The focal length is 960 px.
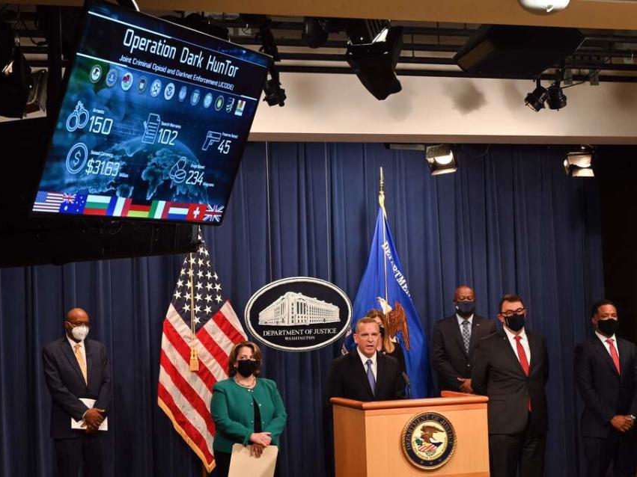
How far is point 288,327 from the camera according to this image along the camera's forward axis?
328 inches

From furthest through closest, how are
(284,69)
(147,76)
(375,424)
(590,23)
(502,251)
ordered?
(502,251) → (284,69) → (375,424) → (590,23) → (147,76)

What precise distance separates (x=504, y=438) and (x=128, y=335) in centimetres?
335

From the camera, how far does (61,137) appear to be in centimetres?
315

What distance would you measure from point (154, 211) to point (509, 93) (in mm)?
5174

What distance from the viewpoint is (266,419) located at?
637 centimetres

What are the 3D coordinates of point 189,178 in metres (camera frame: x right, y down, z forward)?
(-0.49, -0.23, 3.66)

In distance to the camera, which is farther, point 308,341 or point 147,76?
point 308,341

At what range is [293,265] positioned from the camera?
8869 mm

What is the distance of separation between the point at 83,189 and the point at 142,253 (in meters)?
1.05

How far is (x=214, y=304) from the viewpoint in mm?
8272

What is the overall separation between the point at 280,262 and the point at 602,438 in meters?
3.23

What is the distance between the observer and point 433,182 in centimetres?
939

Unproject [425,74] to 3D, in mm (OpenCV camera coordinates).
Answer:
(867, -1331, 7811)

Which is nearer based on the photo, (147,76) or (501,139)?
(147,76)

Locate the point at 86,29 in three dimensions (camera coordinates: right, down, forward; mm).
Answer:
(-712, -642, 2966)

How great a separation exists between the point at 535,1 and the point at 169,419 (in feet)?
18.1

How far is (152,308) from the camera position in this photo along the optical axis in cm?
847

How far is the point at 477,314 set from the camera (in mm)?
9185

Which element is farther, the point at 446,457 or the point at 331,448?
the point at 331,448

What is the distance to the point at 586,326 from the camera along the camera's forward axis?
9.71 m

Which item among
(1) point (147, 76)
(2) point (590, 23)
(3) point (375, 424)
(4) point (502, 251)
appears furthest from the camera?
(4) point (502, 251)

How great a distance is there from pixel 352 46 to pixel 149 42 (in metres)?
2.23
